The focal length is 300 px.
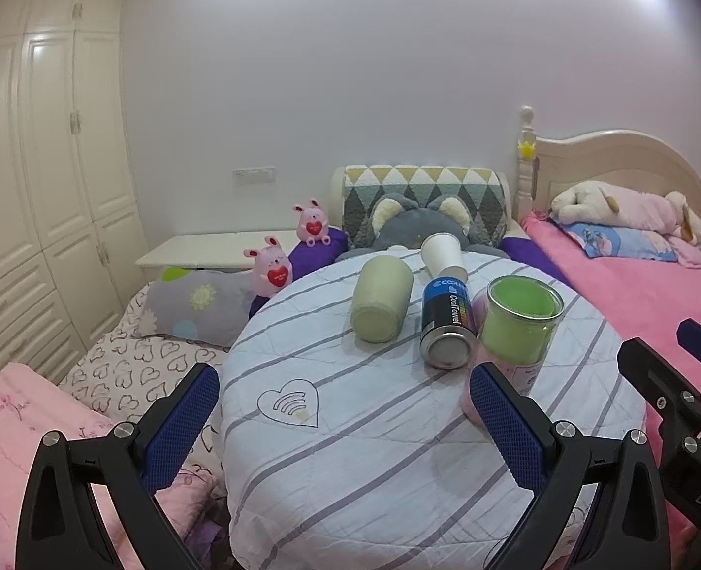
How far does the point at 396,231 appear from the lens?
40.72 inches

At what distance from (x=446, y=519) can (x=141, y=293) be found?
154.1 centimetres

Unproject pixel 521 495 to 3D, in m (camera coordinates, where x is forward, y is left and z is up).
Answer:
(0.174, -0.141, -0.172)

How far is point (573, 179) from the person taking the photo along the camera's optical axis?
1.06 meters

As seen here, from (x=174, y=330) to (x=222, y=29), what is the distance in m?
1.45

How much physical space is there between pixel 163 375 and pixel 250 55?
142.1cm

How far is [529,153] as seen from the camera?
1028 mm

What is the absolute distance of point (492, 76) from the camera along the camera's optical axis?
0.95 m

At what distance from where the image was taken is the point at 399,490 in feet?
0.66

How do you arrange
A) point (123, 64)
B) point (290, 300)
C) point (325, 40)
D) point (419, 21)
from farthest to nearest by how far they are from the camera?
point (123, 64), point (325, 40), point (419, 21), point (290, 300)

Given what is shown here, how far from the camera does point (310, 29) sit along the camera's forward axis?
976mm

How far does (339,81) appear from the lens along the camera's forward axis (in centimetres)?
109.5

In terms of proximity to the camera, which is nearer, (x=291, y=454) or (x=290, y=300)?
(x=291, y=454)

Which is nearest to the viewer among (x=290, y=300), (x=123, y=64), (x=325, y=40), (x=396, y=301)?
(x=396, y=301)

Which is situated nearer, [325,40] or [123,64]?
[325,40]

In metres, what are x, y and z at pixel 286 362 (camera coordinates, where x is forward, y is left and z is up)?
(0.342, 0.074, -0.091)

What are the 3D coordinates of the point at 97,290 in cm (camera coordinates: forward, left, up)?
(132.8, 148.9, -4.7)

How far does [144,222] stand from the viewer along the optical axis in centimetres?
166.0

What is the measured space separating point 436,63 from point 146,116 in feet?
5.26

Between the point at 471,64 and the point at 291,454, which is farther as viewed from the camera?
the point at 471,64

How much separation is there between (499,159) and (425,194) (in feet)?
1.38

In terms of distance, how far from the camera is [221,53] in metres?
1.07

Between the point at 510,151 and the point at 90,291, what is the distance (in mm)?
2300
